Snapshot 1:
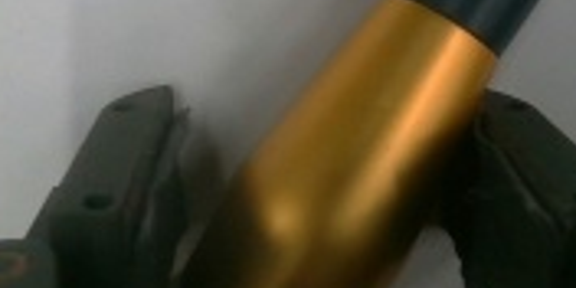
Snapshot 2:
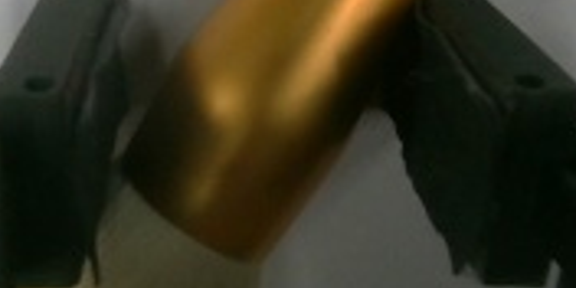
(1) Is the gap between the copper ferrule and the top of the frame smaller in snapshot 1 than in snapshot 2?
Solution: No
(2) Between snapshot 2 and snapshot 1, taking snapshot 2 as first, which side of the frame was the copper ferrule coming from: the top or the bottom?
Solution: The top
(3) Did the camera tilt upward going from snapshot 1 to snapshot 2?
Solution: No
